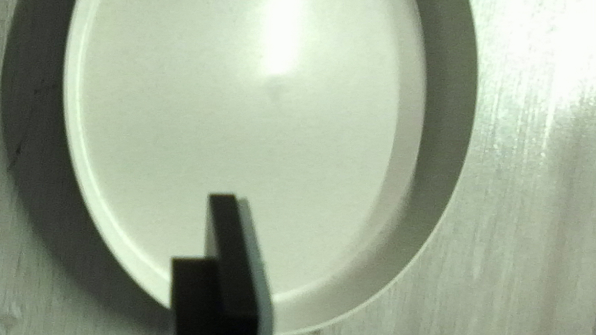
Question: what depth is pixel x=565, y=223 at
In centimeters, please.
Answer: approx. 58.0 centimeters

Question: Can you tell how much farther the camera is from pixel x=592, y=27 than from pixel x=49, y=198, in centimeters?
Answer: approx. 22.0 centimeters

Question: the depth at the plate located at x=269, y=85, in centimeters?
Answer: approx. 42.3 centimeters

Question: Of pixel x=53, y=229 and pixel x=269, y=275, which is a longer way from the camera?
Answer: pixel x=269, y=275

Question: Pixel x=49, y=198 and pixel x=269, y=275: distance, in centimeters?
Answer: approx. 13.7 centimeters

